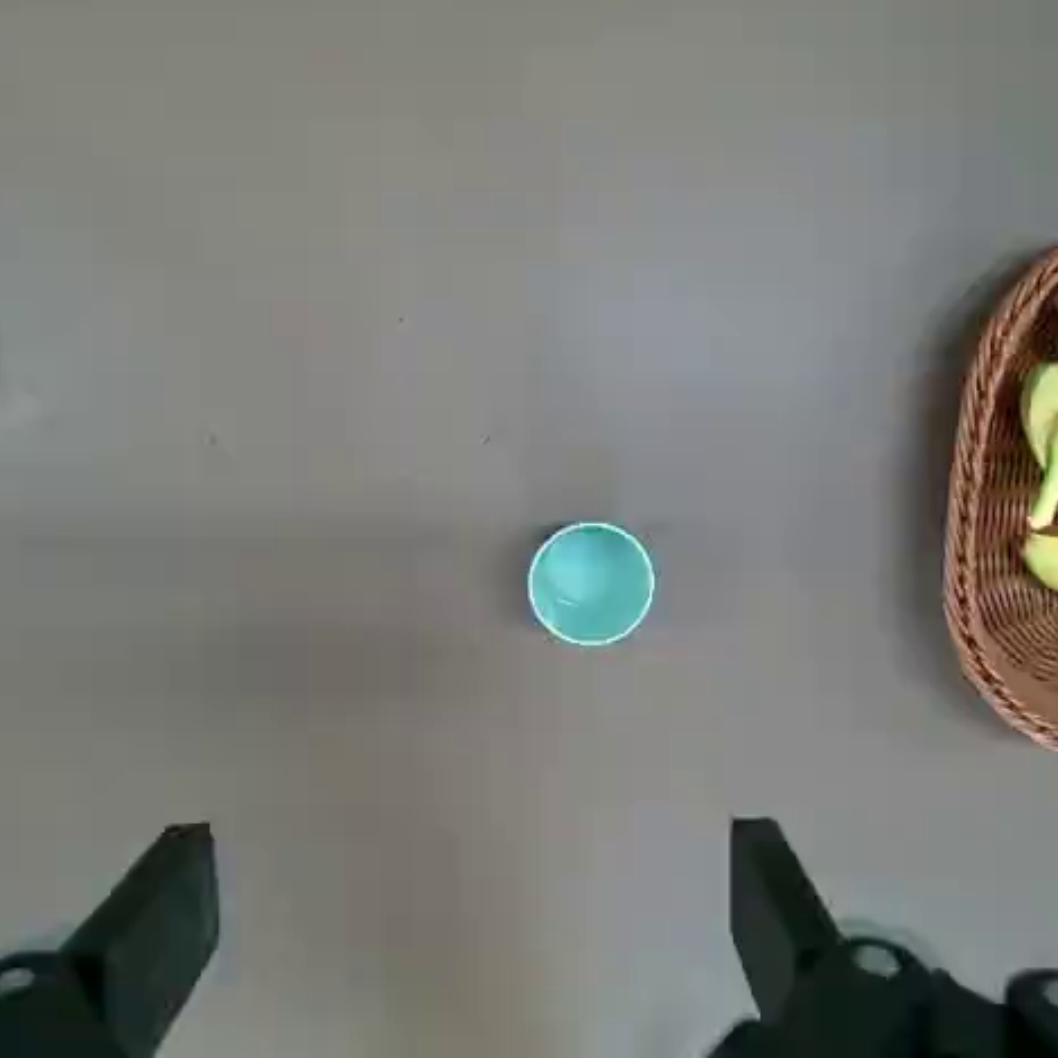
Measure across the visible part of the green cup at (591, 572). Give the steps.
Real size ~ 8.4 cm
Opposite edges: (591, 524), (591, 646)
Size in the image = 646 - 524 = 122 px
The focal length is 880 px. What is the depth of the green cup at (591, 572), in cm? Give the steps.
Depth = focal length * real size / size in the image = 880 * 8.4 / 122 = 60.6 cm
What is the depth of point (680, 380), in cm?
60.3
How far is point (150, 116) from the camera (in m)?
0.585
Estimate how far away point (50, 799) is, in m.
0.643
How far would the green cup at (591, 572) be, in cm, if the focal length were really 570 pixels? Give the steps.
Depth = focal length * real size / size in the image = 570 * 8.4 / 122 = 39.2 cm
